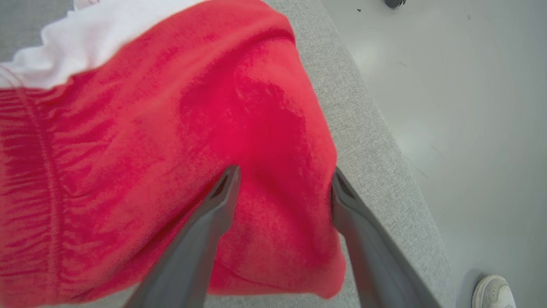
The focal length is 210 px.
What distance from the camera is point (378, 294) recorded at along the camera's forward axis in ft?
0.182

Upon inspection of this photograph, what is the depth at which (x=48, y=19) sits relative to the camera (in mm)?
117

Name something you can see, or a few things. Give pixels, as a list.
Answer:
- floor [448, 107]
- shoe [493, 290]

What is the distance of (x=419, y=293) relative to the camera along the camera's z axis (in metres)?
0.051
